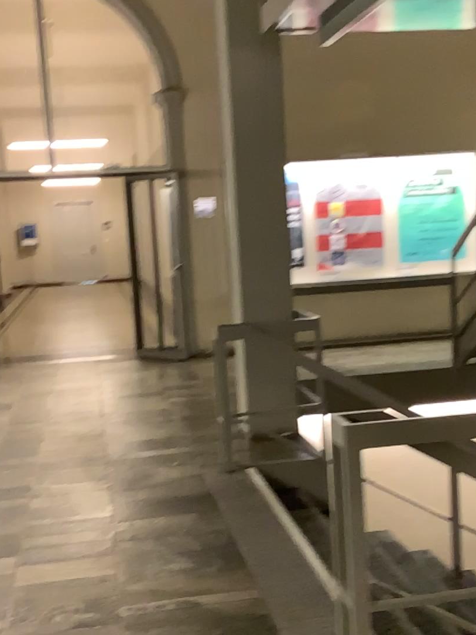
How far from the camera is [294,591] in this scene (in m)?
3.80

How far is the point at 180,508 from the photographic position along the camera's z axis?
4975 millimetres

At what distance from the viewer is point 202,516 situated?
482 cm

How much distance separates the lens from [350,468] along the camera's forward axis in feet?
9.50

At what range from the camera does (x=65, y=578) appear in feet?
13.4
